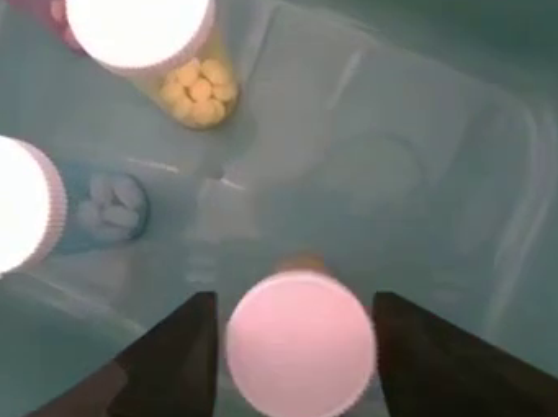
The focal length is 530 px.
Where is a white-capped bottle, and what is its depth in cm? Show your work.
Position in the image: (298, 347)
Opposite edges: (246, 293), (356, 402)
Size in the image = √((356 − 246)² + (402 − 293)²) = 155 px
Physical size ≈ 2.7 cm
Distance = focal length × physical size ÷ size in the image = 530 × 2.7 ÷ 155 = 9.2 cm
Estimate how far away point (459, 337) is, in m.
0.082
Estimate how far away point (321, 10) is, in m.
0.152
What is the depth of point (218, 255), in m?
0.157
